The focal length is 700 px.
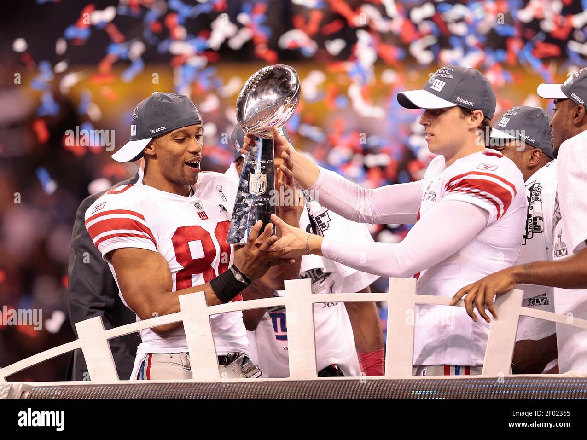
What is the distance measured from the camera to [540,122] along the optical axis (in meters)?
2.70

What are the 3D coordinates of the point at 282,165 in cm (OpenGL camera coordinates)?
(-3, 15, -193)

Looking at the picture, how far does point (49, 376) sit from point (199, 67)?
1997 millimetres

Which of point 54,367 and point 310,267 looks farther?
point 54,367

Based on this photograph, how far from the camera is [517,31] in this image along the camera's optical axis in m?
4.24

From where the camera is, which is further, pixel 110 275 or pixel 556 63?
pixel 556 63

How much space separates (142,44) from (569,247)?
10.3ft

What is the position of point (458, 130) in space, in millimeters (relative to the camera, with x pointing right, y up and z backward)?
(448, 243, -1885)

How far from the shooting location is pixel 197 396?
1.45 meters

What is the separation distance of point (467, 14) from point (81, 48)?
2.35 metres

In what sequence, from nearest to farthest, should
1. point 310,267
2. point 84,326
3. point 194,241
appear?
point 84,326
point 194,241
point 310,267

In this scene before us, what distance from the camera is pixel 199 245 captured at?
74.8 inches

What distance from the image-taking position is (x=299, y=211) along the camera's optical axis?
2.01 metres

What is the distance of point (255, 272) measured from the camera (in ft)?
5.91

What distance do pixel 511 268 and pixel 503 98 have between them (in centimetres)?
284

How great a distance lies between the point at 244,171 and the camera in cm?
177

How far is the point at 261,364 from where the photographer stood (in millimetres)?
2539

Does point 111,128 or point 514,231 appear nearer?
point 514,231

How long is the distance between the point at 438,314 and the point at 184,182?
802 millimetres

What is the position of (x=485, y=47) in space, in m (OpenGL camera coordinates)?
(1.17, 1.05, -4.23)

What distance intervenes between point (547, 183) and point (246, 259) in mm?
1175

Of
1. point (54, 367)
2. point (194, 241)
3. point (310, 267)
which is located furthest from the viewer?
point (54, 367)

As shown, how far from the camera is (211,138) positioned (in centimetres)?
405
